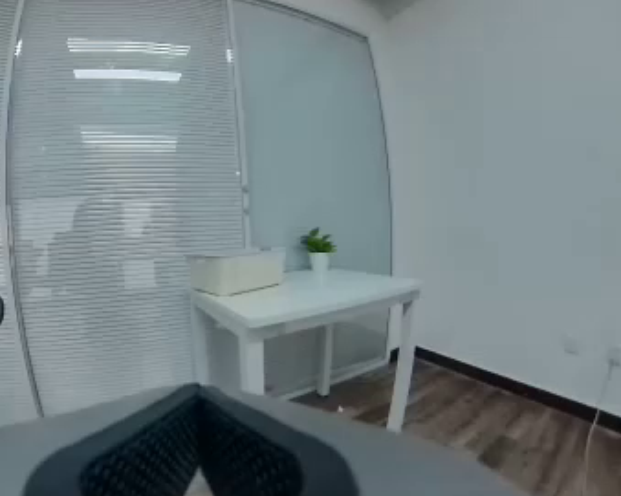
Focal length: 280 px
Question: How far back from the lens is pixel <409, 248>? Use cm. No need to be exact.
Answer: 196 centimeters.

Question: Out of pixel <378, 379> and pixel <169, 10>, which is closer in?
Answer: Pixel <169, 10>.

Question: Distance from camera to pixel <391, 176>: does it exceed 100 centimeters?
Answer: Yes.

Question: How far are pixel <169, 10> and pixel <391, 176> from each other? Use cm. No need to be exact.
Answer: 166 centimeters.

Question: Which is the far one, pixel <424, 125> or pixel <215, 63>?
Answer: Pixel <424, 125>.

